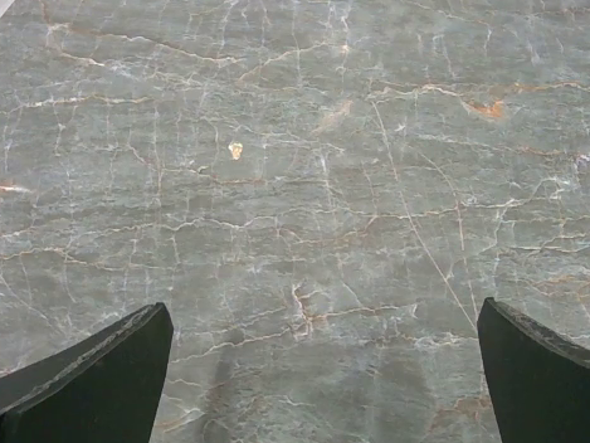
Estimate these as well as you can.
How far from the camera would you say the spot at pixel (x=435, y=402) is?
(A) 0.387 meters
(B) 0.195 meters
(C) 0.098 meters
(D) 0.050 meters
B
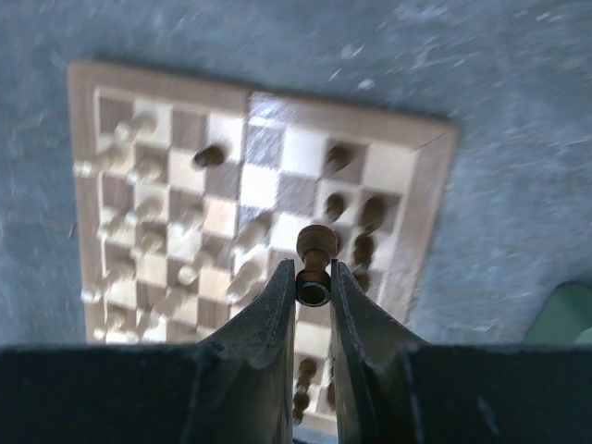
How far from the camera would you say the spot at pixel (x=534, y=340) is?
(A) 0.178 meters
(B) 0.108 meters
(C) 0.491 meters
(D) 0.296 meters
D
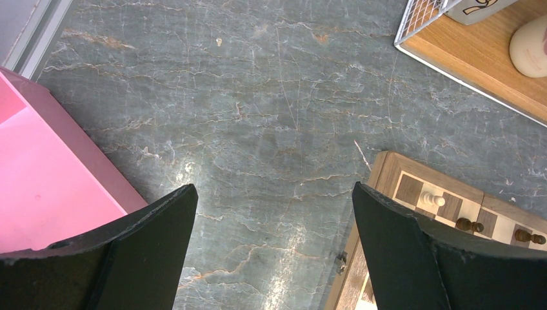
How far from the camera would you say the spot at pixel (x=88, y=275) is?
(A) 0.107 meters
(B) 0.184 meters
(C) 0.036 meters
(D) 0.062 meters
D
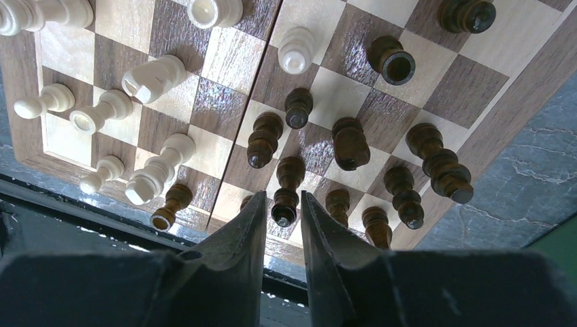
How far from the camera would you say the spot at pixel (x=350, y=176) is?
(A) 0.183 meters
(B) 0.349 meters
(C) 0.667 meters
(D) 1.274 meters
A
